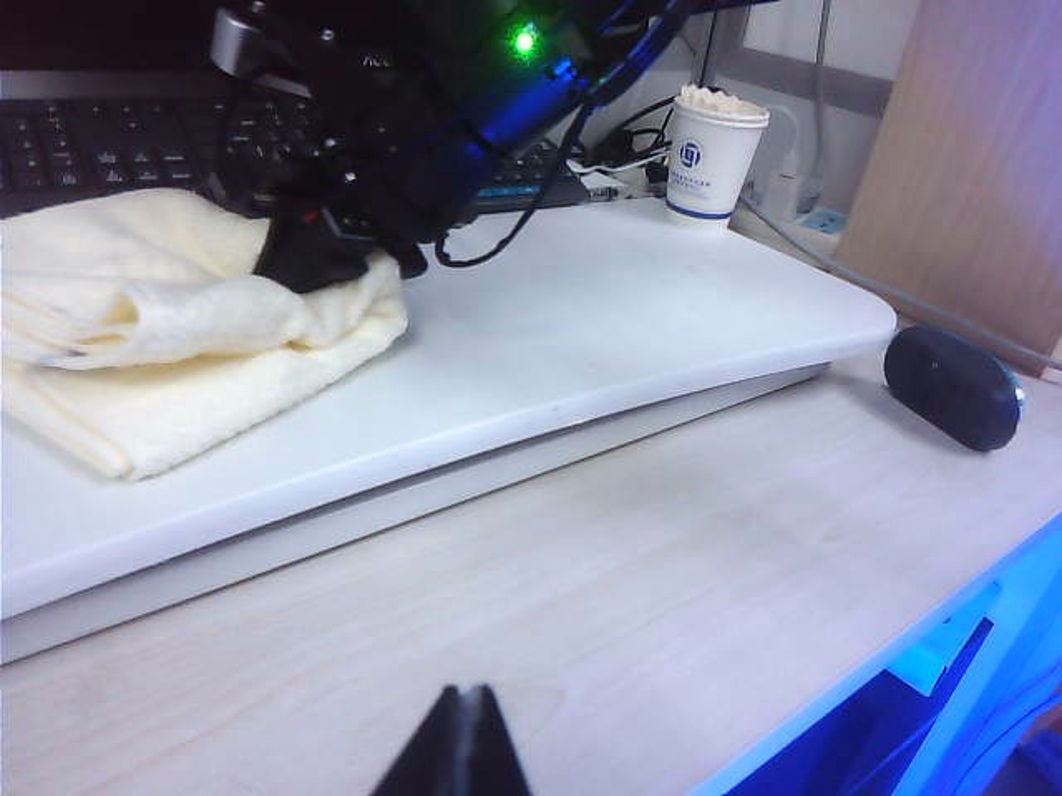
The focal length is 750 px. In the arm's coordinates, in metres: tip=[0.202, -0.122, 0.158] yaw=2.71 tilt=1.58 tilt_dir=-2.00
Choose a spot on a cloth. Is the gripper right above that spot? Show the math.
Cloth: at (150, 349)
Going straight down, the gripper lands: below the image
Gap right in the image ≈ -0.131 m
Gap up in the image ≈ 0.181 m
Image right, in the arm's axes = (cos(yaw), sin(yaw)) = (cos(2.71), sin(2.71)) = (-0.908, 0.418)
Image up, in the arm's axes = (-sin(yaw), cos(yaw)) = (-0.418, -0.908)
Move = gap right × image right + gap up × image up = -0.131 × (-0.908, 0.418) + 0.181 × (-0.418, -0.908) = (0.043, -0.219) m
Goal = tip + move = (0.202, -0.122) + (0.043, -0.219) = (0.245, -0.341) m
Length of the move = √(0.043² + (-0.219)²) = 0.223 m
Lined up (within 0.02 m)? 0.223 ≥ 0.02, so no
